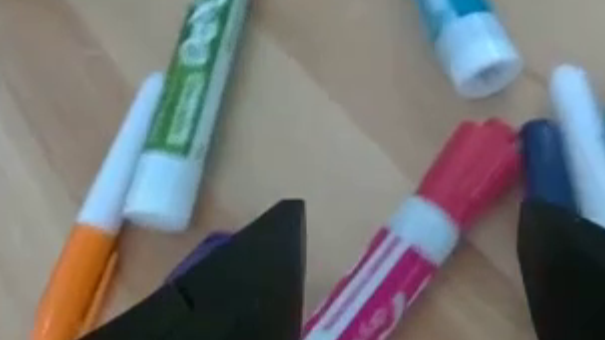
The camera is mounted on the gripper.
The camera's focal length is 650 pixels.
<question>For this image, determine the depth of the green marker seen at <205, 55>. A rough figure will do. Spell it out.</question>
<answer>Nineteen centimetres</answer>
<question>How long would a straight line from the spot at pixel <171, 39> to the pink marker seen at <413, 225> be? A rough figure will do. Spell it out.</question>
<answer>Eleven centimetres</answer>
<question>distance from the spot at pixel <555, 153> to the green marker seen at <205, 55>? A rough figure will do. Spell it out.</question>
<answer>Ten centimetres</answer>
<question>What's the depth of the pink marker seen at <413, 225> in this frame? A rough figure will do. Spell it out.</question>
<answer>Fifteen centimetres</answer>
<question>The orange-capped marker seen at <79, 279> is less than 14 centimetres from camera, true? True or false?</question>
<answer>False</answer>
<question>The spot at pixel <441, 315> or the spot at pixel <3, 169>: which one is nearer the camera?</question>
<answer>The spot at pixel <441, 315></answer>
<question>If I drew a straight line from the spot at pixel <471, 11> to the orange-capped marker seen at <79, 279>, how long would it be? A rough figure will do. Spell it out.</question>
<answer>Thirteen centimetres</answer>
